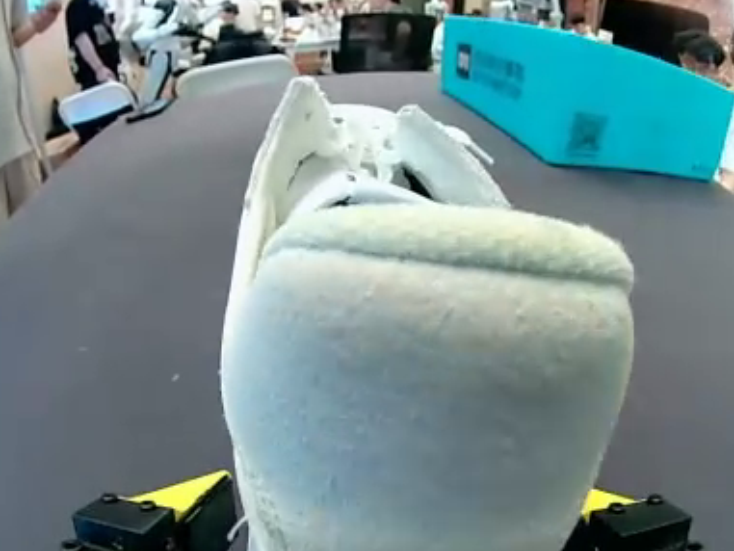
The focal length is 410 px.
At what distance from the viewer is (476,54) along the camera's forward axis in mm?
488

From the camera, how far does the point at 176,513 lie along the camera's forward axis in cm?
7.2

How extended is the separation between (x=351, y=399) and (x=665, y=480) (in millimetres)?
159

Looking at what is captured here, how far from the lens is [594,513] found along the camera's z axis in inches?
2.54

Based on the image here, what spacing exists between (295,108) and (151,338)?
14.7 cm

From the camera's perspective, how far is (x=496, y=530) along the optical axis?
0.048 m

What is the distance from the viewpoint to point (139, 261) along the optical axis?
0.834 ft

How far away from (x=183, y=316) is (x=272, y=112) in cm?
43.2

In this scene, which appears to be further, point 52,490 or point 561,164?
point 561,164

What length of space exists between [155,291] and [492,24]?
0.477 m

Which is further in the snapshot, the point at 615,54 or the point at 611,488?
the point at 615,54

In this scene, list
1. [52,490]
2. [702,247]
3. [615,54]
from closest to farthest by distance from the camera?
1. [52,490]
2. [702,247]
3. [615,54]

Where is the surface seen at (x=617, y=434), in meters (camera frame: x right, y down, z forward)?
(0.107, 0.064, 0.139)

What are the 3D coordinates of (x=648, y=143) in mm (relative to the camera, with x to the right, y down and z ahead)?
(311, -162, 362)

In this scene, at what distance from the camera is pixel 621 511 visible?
62mm

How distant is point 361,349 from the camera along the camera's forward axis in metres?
0.045

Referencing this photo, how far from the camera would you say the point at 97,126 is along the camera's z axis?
1.552 m

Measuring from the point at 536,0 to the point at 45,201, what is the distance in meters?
4.658

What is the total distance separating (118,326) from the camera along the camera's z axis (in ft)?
0.661

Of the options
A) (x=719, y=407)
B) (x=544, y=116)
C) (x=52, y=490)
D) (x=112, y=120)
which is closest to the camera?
(x=52, y=490)

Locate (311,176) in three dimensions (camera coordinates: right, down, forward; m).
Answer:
(-0.017, -0.030, 0.118)

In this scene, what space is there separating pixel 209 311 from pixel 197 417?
69 mm
